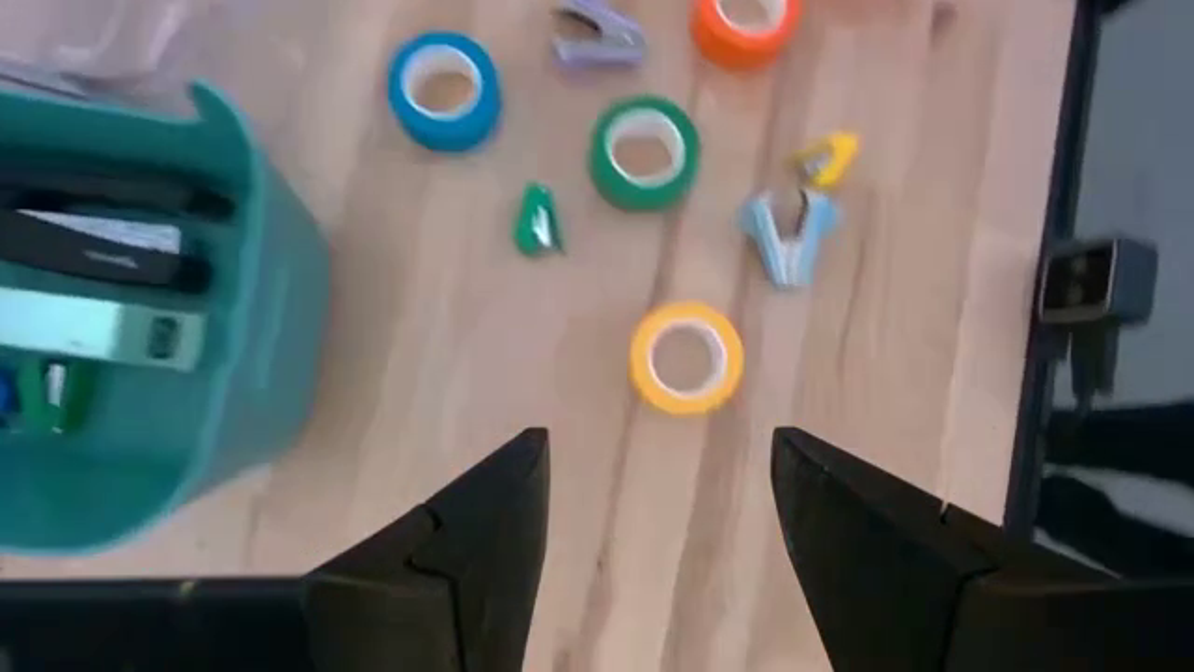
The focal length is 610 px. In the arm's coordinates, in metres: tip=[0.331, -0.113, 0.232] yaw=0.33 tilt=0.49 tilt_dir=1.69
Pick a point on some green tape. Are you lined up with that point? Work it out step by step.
Green tape: at (644, 114)
Spot straight below the gripper: (576, 430)
Gap right in the image: about 0.036 m
Gap up in the image: about 0.177 m
Image right, in the arm's axes = (cos(yaw), sin(yaw)) = (cos(0.33), sin(0.33)) = (0.946, 0.324)
Image up, in the arm's axes = (-sin(yaw), cos(yaw)) = (-0.324, 0.946)
Move = gap right * image right + gap up * image up = 0.036 * (0.946, 0.324) + 0.177 * (-0.324, 0.946) = (-0.023, 0.179) m
New position = tip + move = (0.331, -0.113) + (-0.023, 0.179) = (0.308, 0.066) m
Length of the move = sqrt((-0.023)^2 + 0.179^2) = 0.180 m
Lined up (within 0.02 m)? 0.180 >= 0.02, so no
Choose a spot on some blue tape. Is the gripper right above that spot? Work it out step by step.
Blue tape: at (450, 131)
Spot straight below the gripper: (576, 430)
Gap right in the image: about -0.072 m
Gap up in the image: about 0.165 m
Image right, in the arm's axes = (cos(yaw), sin(yaw)) = (cos(0.33), sin(0.33)) = (0.946, 0.324)
Image up, in the arm's axes = (-sin(yaw), cos(yaw)) = (-0.324, 0.946)
Move = gap right * image right + gap up * image up = -0.072 * (0.946, 0.324) + 0.165 * (-0.324, 0.946) = (-0.122, 0.133) m
New position = tip + move = (0.331, -0.113) + (-0.122, 0.133) = (0.209, 0.020) m
Length of the move = sqrt((-0.122)^2 + 0.133^2) = 0.180 m
Lined up (within 0.02 m)? 0.180 >= 0.02, so no
